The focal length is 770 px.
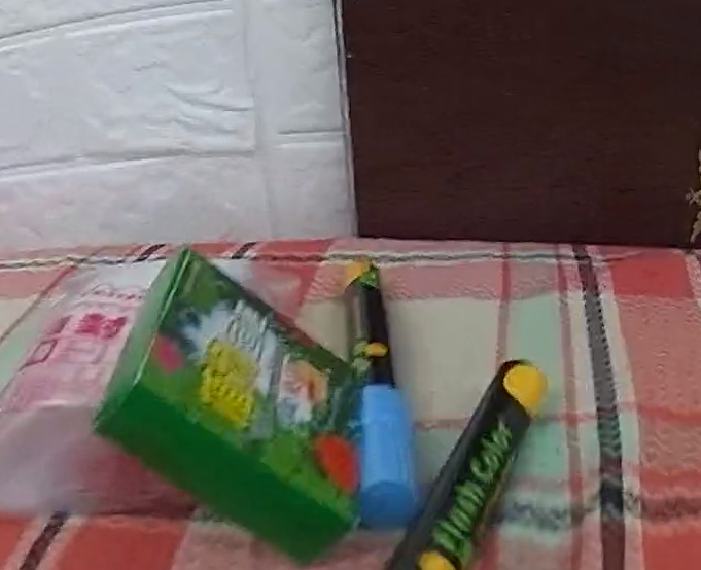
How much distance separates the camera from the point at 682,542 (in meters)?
0.160

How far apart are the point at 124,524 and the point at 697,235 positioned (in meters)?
0.270

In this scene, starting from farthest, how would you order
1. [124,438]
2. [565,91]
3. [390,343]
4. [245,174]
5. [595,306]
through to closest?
[245,174] → [565,91] → [595,306] → [390,343] → [124,438]

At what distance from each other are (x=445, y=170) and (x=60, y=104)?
20.4 cm

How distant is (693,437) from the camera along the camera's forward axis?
0.642 ft

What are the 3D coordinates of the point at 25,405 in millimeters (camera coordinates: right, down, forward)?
(-87, 29, 191)

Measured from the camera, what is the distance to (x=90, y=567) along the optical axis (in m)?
0.177

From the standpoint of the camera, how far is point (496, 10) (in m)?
0.306

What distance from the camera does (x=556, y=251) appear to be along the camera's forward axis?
0.321 metres

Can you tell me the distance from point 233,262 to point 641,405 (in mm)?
176

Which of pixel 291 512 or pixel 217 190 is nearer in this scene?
pixel 291 512

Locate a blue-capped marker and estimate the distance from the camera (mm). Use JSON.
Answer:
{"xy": [384, 437], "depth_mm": 187}

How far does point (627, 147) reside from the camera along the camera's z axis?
0.317 meters

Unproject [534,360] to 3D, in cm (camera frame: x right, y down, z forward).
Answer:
(5.9, 2.3, 24.0)

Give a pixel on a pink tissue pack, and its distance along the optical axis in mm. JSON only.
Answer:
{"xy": [49, 406], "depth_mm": 188}

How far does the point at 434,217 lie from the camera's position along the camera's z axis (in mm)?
352

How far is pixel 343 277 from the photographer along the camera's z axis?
0.315m

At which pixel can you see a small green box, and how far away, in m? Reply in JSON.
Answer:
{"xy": [235, 406], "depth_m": 0.162}

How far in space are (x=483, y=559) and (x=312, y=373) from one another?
6.2 cm

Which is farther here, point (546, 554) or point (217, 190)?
point (217, 190)

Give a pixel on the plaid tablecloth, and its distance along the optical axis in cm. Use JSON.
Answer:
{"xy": [698, 540], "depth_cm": 16.1}
